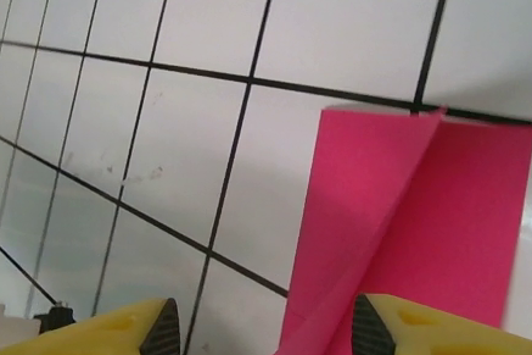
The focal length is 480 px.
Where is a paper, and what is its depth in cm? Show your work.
Location: (414, 205)
Opposite edges: (296, 257), (503, 305)
Size in pixels = sqrt((503 - 296)**2 + (305 - 257)**2) = 212 px
Real size ~ 9.2 cm
Distance from the camera = focal length * real size / size in pixels = 480 * 9.2 / 212 = 20.8 cm
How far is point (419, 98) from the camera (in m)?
0.203
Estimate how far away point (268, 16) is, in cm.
26.8
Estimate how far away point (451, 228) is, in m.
0.187
